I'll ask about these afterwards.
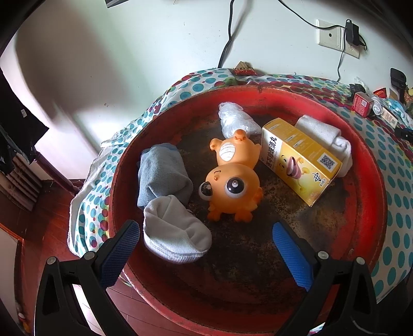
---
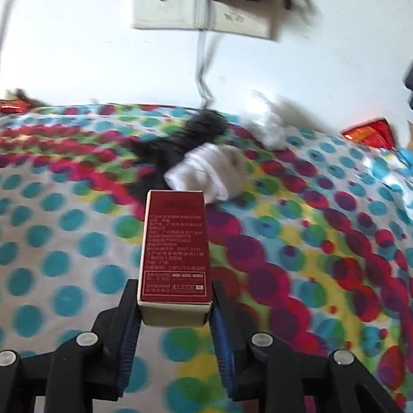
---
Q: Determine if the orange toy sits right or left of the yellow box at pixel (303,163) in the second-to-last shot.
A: left
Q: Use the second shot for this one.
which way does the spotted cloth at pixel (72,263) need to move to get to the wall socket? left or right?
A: right
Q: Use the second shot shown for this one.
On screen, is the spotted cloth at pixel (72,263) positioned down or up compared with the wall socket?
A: down
